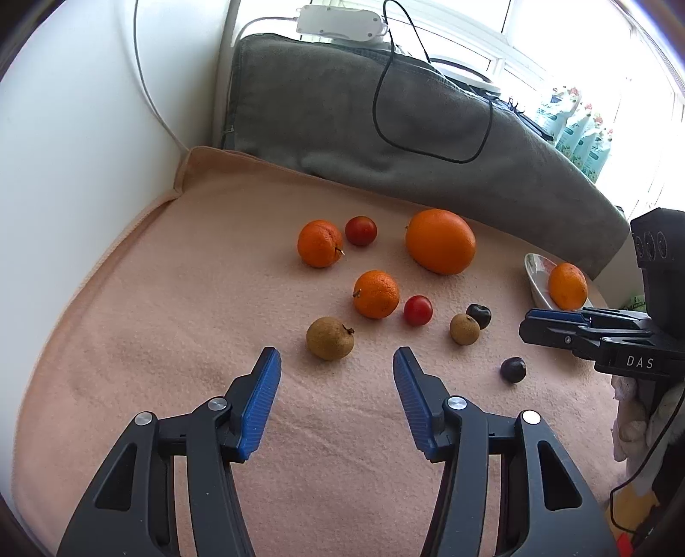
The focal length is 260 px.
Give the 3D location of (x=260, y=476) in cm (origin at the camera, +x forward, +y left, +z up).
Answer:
(10.3, 3.9, -9.7)

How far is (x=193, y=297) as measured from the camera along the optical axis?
0.170 metres

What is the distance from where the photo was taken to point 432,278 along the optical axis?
0.834 ft

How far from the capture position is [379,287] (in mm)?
186

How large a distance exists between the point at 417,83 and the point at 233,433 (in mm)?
342

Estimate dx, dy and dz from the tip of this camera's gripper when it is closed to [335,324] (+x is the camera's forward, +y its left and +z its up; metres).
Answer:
(0.027, 0.001, 0.011)

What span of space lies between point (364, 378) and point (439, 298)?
0.119 metres

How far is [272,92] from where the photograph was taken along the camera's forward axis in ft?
0.838

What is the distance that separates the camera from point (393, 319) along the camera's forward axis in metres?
0.206

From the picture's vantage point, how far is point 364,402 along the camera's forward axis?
148 millimetres

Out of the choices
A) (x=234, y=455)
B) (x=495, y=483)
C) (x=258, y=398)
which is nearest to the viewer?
(x=234, y=455)

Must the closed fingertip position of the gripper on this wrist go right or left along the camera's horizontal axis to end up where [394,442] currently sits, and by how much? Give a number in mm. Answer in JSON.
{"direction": "right", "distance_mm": 34}

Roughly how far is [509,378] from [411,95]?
0.310m

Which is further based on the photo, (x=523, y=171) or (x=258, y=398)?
(x=523, y=171)

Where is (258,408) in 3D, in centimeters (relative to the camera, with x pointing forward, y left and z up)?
(8.2, 2.8, -4.3)

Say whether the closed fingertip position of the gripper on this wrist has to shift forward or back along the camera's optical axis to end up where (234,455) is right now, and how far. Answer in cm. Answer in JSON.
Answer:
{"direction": "back", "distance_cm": 7.0}

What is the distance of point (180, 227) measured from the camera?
21.9cm

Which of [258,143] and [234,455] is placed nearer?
[234,455]

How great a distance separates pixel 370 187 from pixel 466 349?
0.749 feet

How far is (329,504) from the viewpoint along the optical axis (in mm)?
99

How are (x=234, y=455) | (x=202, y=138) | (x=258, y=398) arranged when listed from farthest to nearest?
(x=202, y=138) → (x=258, y=398) → (x=234, y=455)

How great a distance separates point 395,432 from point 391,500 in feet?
0.143

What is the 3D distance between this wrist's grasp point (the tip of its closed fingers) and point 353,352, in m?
0.047

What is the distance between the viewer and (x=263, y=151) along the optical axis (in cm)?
30.7

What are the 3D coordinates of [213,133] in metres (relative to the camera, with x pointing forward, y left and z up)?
(0.287, 0.170, 0.207)

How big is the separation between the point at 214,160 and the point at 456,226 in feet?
0.927

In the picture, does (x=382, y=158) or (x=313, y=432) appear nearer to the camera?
(x=313, y=432)
